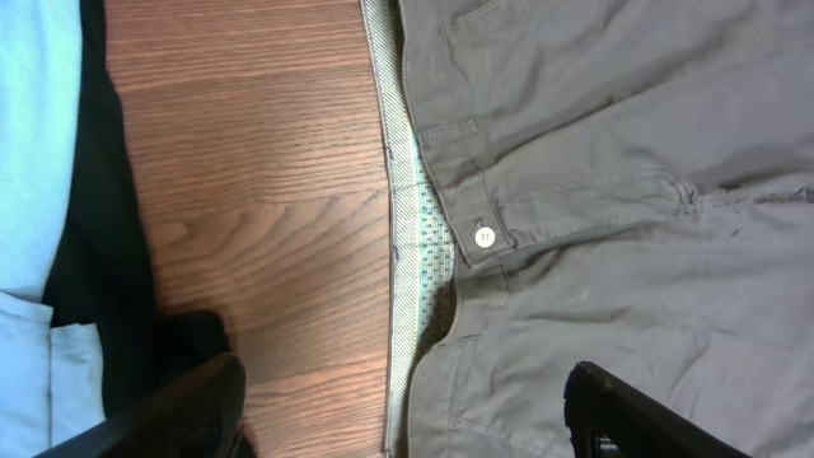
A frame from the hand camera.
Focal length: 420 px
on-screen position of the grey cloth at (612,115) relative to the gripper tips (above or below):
Above.
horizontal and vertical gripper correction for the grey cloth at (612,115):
Right 0.17 m / up 0.01 m.
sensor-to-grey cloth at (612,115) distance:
0.35 m.
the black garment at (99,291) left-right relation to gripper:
Left.
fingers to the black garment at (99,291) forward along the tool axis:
0.13 m.
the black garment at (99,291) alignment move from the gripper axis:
Left 0.18 m / down 0.07 m.
